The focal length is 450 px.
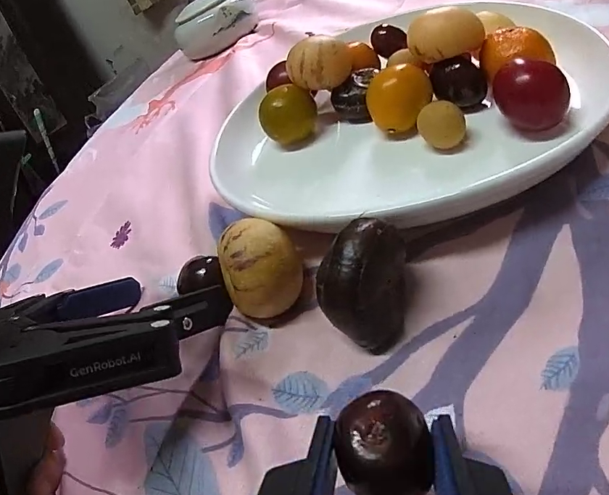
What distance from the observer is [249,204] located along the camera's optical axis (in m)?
0.22

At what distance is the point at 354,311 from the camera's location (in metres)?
0.16

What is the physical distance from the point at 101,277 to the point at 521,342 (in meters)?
0.30

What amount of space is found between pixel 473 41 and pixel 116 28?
1677 mm

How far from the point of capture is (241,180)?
0.27 meters

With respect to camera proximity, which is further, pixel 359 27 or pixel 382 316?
pixel 359 27

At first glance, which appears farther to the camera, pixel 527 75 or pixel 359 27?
pixel 359 27

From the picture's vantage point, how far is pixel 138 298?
0.27 meters

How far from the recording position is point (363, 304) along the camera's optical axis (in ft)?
0.51

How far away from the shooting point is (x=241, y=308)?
197 millimetres

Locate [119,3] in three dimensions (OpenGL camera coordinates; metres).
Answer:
(-0.715, 0.917, -1.378)

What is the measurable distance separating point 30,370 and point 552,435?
0.18 m

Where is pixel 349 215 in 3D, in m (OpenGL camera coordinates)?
(0.018, 0.013, -0.177)

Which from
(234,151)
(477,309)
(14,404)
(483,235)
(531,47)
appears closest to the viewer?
(14,404)

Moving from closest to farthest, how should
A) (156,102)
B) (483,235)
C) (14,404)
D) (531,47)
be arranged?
(14,404), (483,235), (531,47), (156,102)

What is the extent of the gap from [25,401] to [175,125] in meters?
0.39

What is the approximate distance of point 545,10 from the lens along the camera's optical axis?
9.89 inches

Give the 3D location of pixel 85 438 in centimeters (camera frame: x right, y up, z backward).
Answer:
(-12.9, -10.0, -21.5)

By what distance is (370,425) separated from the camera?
10.2 cm

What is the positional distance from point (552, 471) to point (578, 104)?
19.2 cm

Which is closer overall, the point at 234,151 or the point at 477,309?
the point at 477,309

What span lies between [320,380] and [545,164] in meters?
0.12

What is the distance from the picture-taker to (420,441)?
3.95 inches
